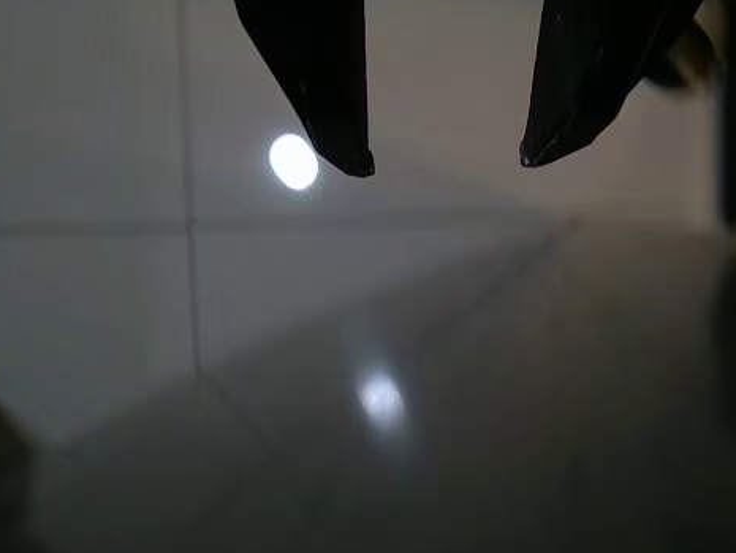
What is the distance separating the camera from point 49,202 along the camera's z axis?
797 mm

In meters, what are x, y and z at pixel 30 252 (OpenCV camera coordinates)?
(-0.431, -0.031, 0.810)

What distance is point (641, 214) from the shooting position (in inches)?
26.03

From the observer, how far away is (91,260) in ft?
2.60

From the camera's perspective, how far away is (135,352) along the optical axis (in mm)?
793

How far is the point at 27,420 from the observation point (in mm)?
833

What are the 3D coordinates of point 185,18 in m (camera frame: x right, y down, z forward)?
(-0.209, -0.297, 0.712)

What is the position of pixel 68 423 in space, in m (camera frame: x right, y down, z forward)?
(-0.387, 0.190, 0.826)

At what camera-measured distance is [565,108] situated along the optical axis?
9.0cm

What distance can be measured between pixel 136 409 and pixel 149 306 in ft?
0.44

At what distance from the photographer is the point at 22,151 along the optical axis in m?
0.80

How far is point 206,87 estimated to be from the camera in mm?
714

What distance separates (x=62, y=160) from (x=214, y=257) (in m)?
0.24

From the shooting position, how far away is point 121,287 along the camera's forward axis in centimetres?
78.7
